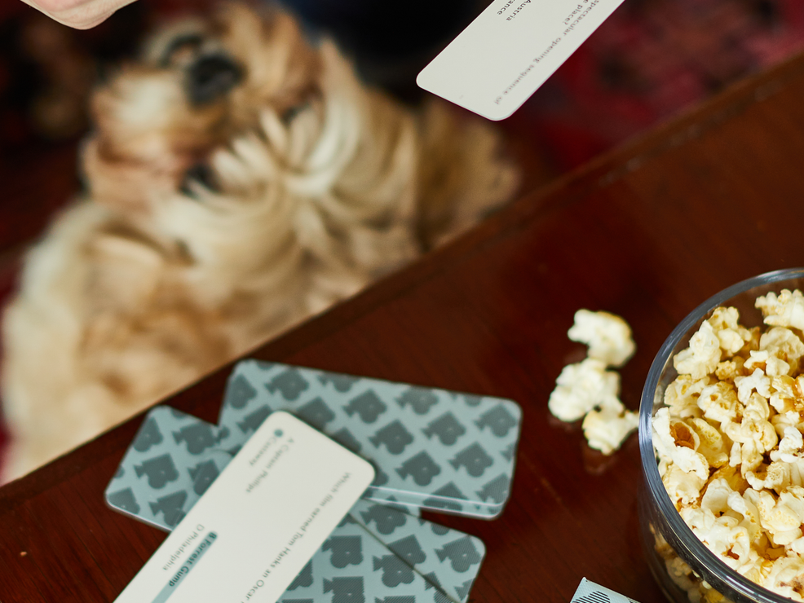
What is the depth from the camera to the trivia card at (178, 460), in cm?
69.2
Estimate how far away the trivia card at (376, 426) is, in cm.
70.6
